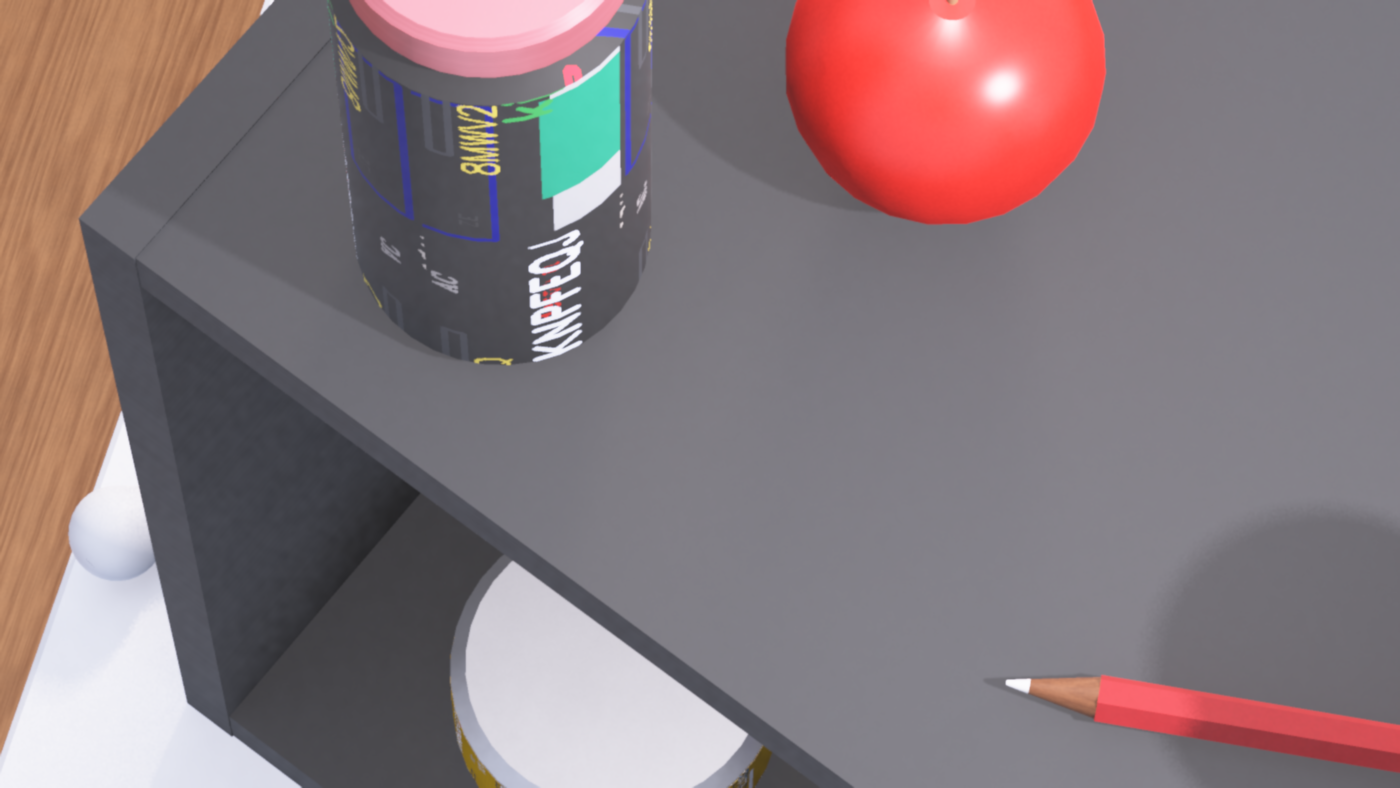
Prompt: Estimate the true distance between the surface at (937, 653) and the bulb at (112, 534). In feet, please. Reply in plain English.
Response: The Euclidean distance from the surface at (937, 653) to the bulb at (112, 534) measures 1.2 ft.

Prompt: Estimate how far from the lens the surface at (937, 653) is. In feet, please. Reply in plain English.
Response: The distance between the lens and the surface at (937, 653) is 3.9 ft.

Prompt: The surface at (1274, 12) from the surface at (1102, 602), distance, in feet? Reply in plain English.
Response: The distance separating the surface at (1274, 12) and the surface at (1102, 602) is roughly 0.5 ft.

